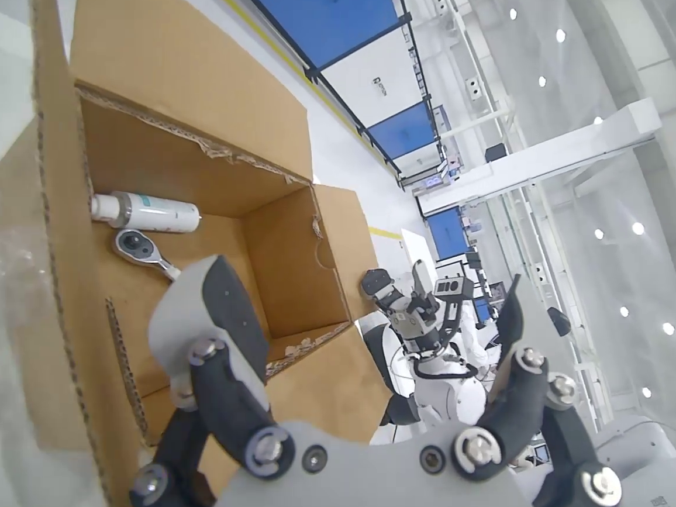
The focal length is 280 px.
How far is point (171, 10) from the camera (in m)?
0.23
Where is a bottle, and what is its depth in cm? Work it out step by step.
Location: (147, 212)
Opposite edges: (144, 230), (147, 195)
Size in the image = sqrt((147 - 144)**2 + (230 - 195)**2) = 35 px
Actual size ~ 3.9 cm
Depth = focal length * actual size / size in the image = 280 * 3.9 / 35 = 31.2 cm
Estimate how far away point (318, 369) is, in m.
0.31
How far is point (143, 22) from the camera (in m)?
0.21
